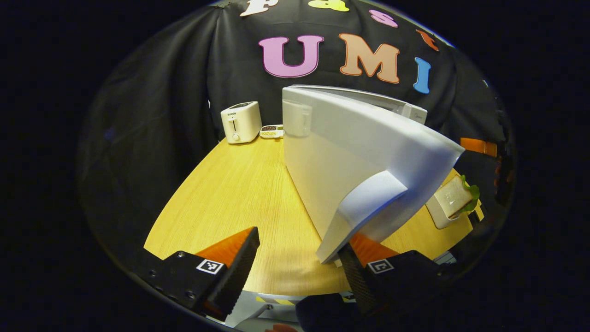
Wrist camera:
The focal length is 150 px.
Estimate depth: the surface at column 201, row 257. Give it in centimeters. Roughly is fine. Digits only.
7
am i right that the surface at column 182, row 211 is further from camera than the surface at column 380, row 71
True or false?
False
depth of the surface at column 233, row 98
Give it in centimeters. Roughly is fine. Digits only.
62
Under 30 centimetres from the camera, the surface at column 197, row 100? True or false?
False
